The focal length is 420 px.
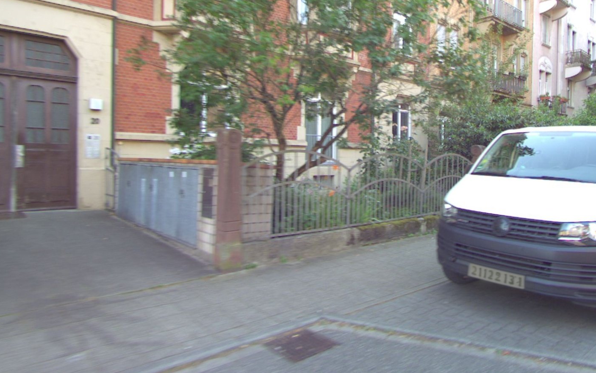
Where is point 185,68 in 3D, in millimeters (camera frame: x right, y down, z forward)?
(-1570, -1598, 5946)

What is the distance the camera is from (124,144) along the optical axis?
10509 mm

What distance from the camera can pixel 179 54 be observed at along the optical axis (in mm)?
5346

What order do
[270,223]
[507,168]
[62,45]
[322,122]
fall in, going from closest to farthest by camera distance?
[507,168], [270,223], [62,45], [322,122]

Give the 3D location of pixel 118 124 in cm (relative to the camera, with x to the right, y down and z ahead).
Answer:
(-430, -146, 1038)

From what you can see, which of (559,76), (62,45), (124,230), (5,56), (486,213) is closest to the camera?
(486,213)

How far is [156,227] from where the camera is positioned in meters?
7.40

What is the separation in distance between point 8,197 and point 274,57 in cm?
740

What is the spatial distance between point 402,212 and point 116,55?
7.58 meters

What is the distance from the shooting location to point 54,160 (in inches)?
383

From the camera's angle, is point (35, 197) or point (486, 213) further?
point (35, 197)

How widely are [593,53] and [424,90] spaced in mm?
29480

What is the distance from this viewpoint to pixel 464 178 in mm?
4942

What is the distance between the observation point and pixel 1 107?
29.8 feet

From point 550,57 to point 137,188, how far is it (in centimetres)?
2755

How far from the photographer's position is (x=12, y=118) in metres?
9.19

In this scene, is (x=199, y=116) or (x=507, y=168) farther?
(x=199, y=116)

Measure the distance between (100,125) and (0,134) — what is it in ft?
6.08

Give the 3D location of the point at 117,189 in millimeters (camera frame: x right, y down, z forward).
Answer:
(-3838, 48, 9282)

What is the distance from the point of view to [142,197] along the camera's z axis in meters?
7.96

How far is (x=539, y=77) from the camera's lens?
25.0 meters

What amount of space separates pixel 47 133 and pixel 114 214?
242 centimetres

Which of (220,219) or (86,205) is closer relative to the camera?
(220,219)
